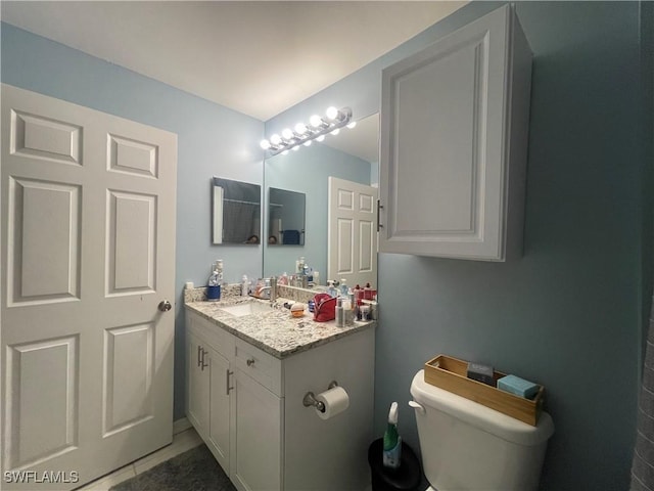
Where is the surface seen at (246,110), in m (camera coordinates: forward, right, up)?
(2.04, -0.63, 1.05)

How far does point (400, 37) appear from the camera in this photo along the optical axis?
51.8 inches

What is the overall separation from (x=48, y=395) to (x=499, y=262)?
2154 mm

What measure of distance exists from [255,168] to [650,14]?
2067 mm

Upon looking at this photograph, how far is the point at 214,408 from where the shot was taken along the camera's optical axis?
1442mm

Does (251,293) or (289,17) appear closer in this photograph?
(289,17)

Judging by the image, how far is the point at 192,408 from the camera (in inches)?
67.2

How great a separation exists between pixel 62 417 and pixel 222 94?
2073 mm

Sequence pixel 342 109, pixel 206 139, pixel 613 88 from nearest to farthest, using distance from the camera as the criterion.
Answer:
pixel 613 88
pixel 342 109
pixel 206 139

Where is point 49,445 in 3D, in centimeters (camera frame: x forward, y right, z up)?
(127, -135, -97)

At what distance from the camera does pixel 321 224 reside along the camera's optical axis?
1750mm

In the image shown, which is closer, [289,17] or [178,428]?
[289,17]

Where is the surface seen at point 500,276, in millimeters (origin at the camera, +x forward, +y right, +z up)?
(1027, 680, -122)

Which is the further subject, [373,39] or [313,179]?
[313,179]

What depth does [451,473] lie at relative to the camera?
3.11 ft

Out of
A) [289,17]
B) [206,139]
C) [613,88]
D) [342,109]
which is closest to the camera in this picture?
[613,88]

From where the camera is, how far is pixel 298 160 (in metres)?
1.96

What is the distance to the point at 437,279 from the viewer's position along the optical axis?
119 centimetres

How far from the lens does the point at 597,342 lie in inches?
33.3

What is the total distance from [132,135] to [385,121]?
1.42 meters

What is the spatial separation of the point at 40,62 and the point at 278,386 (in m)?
1.97

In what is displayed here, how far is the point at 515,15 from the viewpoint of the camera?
779mm

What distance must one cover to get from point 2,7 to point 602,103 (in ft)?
8.02
